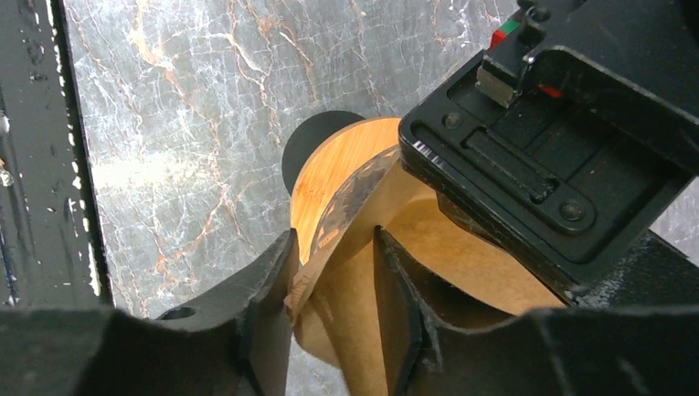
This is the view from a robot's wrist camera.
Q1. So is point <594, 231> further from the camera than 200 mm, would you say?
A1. No.

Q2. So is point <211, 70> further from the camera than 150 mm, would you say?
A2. Yes.

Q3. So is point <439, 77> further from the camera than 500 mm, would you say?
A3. No.

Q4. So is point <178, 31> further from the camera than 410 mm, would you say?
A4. No.

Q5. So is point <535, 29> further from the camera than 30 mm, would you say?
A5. Yes.

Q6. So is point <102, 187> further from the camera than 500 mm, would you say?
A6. No.

